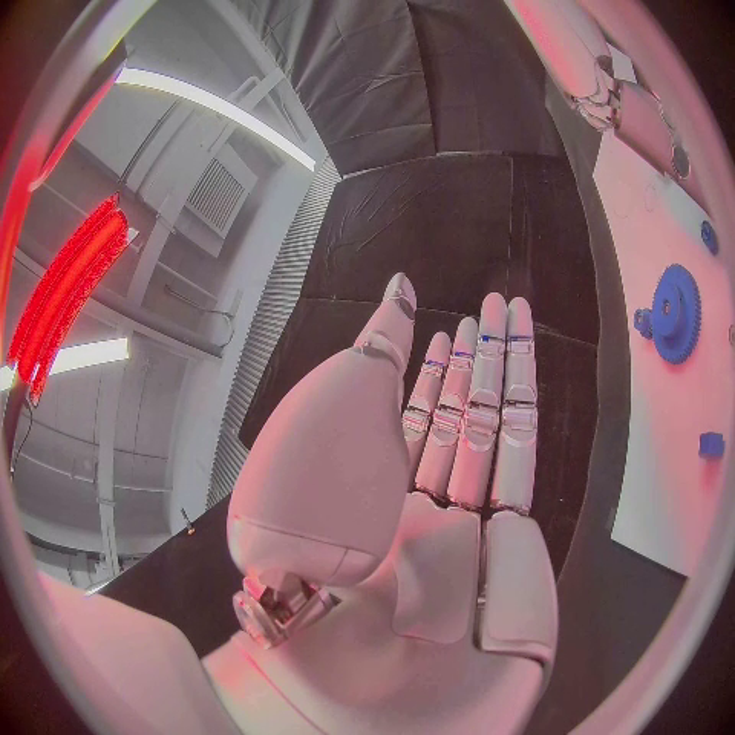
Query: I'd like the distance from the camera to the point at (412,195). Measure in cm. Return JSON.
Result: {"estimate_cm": 90.9}
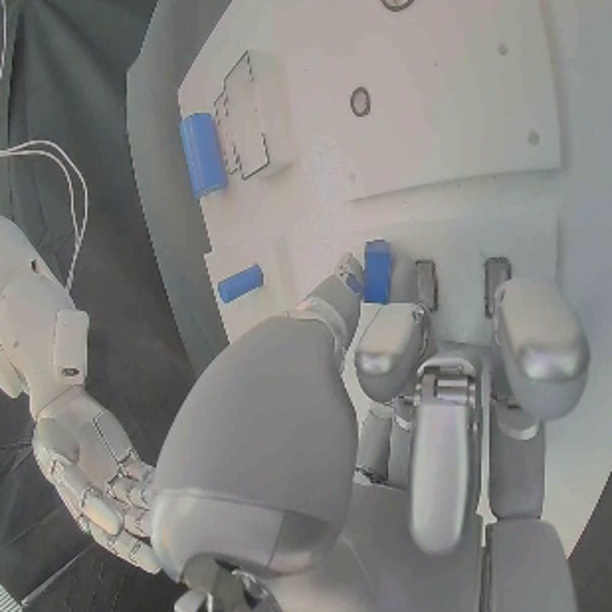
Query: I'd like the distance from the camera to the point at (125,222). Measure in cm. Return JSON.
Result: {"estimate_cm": 80.7}
